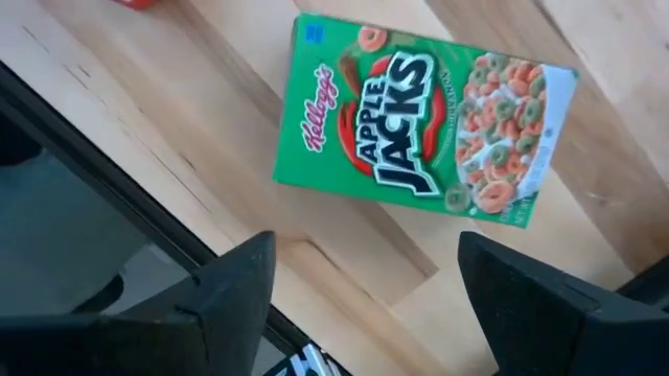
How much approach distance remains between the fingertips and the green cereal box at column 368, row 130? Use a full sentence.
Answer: The green cereal box at column 368, row 130 lies ahead of the gripper tips, along the gripper axis, by 3.7 centimetres.
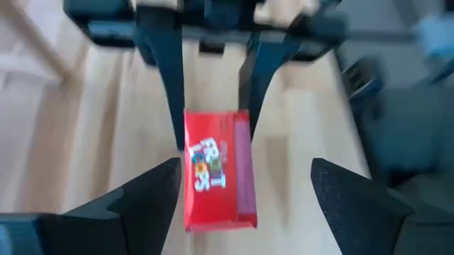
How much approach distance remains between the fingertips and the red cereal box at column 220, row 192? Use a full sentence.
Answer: The red cereal box at column 220, row 192 lies ahead of the gripper tips, along the gripper axis, by 0.6 centimetres.
